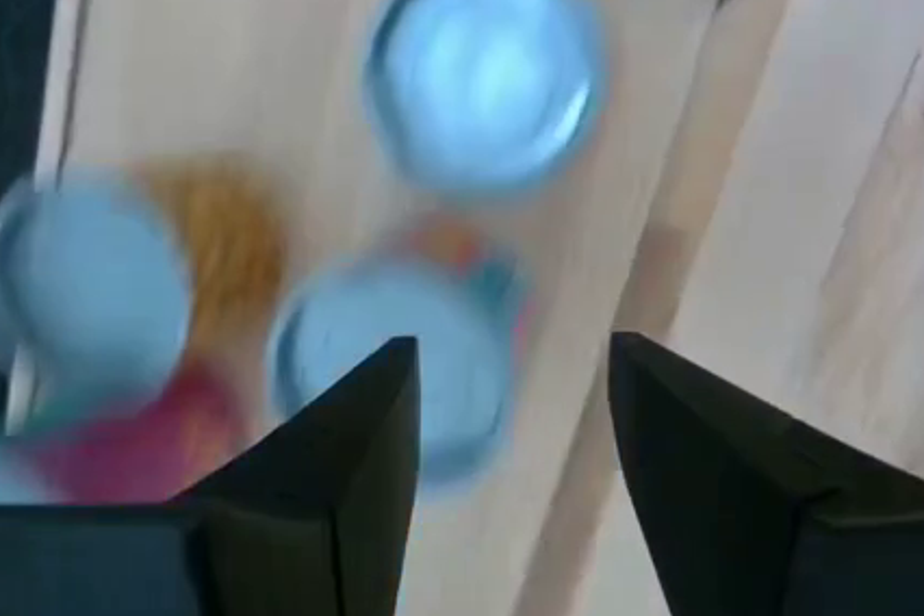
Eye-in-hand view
[INFO] shift to point the jaws at the blue-topped can located at (x=486, y=53): Left 0.0 centimetres; up 4.0 centimetres
[INFO] the blue-topped can located at (x=486, y=53) approach depth from the jaw tips: 9.1 centimetres
